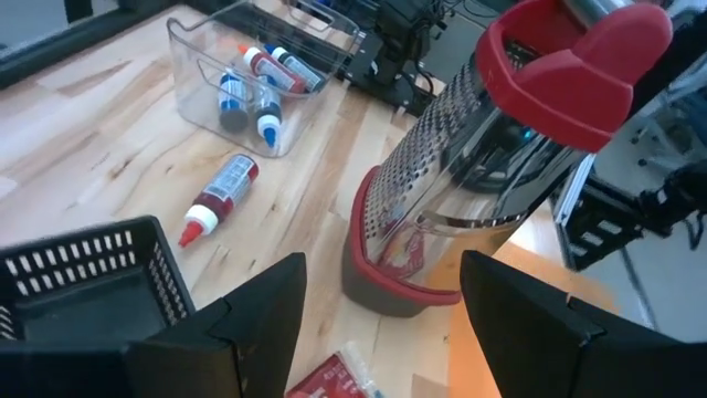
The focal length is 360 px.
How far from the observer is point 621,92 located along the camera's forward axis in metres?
0.181

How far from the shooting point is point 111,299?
28.2cm

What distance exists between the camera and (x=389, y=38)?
1.916 feet

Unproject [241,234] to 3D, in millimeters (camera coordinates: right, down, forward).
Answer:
(-117, 33, 367)

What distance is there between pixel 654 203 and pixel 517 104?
2.400 feet

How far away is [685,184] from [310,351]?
0.765 metres

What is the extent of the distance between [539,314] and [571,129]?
0.546 ft

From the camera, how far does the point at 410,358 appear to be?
0.351 metres

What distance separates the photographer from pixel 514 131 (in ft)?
0.704

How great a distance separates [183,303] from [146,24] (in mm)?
473

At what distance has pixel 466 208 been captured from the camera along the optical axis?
256 millimetres

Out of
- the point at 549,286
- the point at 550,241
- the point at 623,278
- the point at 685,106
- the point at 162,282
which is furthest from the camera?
the point at 685,106

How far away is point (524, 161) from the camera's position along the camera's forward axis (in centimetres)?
22.6

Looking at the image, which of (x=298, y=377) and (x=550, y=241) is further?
(x=550, y=241)

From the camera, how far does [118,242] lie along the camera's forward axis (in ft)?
0.912

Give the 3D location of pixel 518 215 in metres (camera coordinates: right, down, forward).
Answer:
(0.117, 0.009, 0.255)

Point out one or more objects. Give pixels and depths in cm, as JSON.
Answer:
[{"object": "small bottles", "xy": [222, 191], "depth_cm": 35.0}]

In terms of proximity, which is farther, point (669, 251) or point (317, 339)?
point (669, 251)
